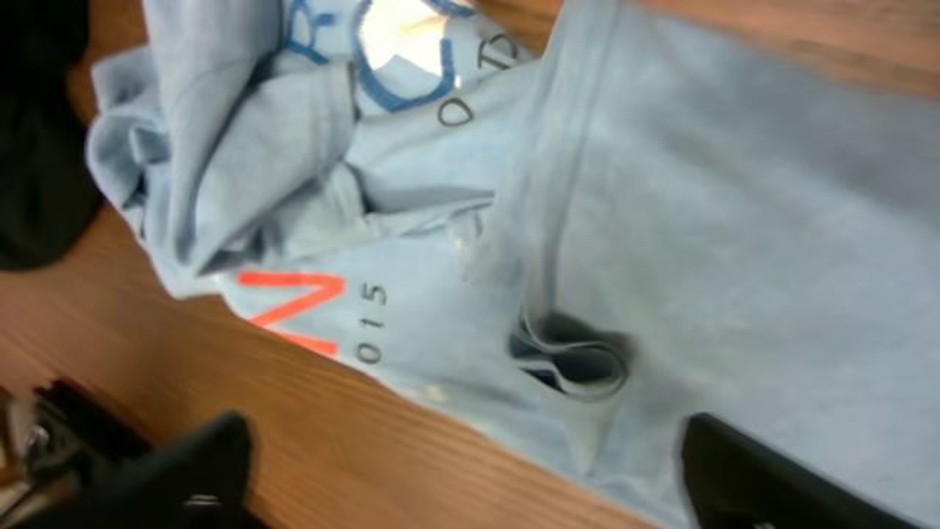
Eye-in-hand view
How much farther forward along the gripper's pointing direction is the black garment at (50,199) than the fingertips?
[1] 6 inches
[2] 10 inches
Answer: 2
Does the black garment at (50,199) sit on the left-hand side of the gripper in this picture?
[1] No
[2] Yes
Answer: 2
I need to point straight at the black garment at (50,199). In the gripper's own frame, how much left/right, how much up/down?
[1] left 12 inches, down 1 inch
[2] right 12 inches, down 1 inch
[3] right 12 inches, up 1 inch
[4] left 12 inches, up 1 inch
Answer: 1
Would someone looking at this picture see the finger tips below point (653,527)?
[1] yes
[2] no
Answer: 2
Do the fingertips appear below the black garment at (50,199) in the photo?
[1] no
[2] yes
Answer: 2
